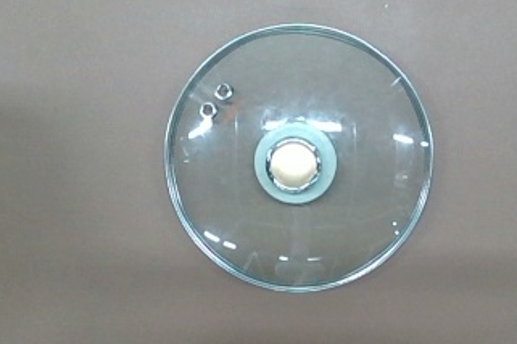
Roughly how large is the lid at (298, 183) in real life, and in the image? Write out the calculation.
True size: about 23.9 cm
Edges: (298, 24), (298, 290)
Size in the image = 290 - 24 = 266 px
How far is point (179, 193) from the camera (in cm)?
56.9
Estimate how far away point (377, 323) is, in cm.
58.2
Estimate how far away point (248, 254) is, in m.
0.576
